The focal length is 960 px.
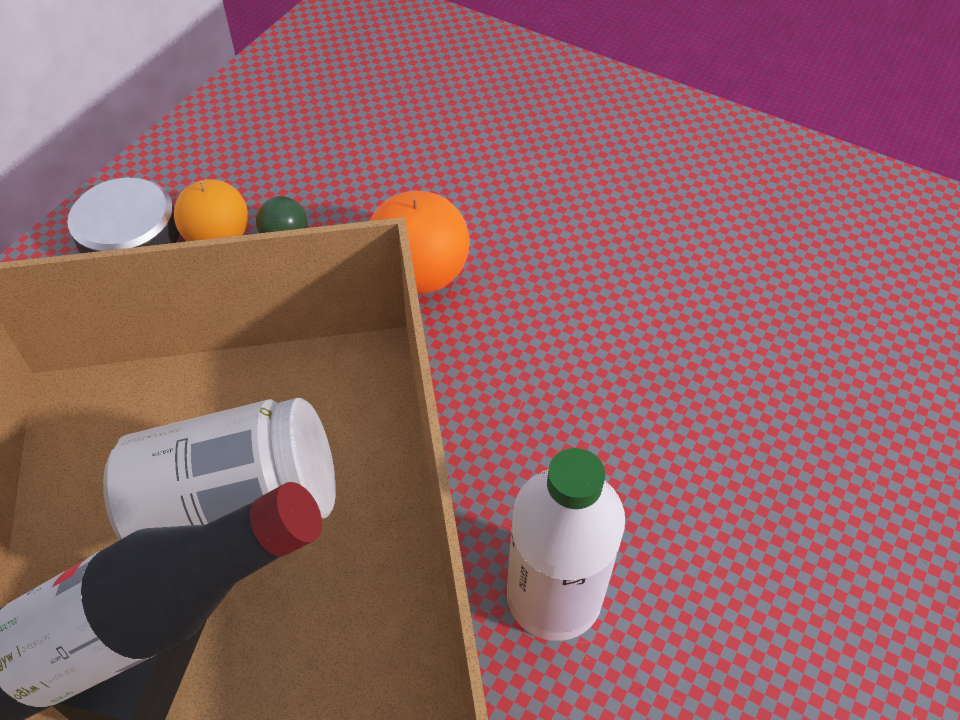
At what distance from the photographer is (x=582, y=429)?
713 millimetres

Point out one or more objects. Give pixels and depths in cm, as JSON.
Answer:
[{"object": "bottle", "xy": [139, 598], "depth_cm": 45.0}, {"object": "jar", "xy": [216, 465], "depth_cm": 53.8}]

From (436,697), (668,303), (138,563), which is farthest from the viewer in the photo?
(668,303)

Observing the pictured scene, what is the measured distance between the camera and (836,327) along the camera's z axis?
772mm

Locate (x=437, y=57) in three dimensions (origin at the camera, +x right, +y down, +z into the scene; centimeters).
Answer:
(-4.3, -30.8, 97.3)

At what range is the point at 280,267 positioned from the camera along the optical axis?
686mm

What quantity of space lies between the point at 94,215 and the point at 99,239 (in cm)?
2.9

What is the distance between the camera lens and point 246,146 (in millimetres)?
892

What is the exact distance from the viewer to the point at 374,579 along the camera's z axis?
638 millimetres

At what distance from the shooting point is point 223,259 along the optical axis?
0.670 m

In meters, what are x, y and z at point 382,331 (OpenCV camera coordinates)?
(-0.078, -0.023, 0.762)

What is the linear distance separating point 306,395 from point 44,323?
19.4 centimetres

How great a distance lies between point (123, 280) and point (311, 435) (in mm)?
204

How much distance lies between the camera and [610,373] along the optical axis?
29.26 inches

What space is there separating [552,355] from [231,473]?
0.984 feet

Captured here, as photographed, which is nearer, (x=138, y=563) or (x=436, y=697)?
(x=138, y=563)

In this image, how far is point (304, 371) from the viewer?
0.738 m

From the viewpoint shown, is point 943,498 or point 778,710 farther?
point 943,498
